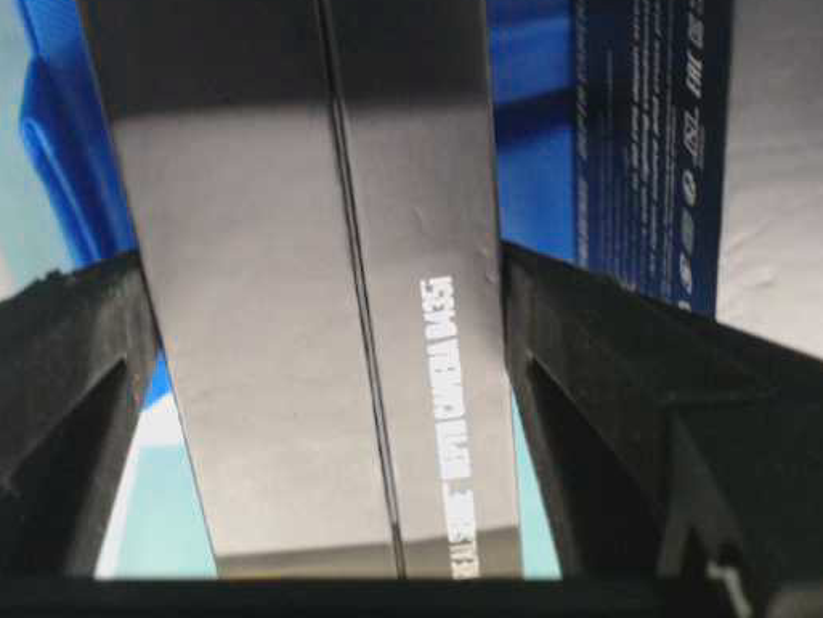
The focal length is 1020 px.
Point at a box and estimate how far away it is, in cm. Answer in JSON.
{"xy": [287, 40], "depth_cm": 12.9}
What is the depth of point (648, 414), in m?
0.103
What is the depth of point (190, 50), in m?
0.130
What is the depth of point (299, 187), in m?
0.140
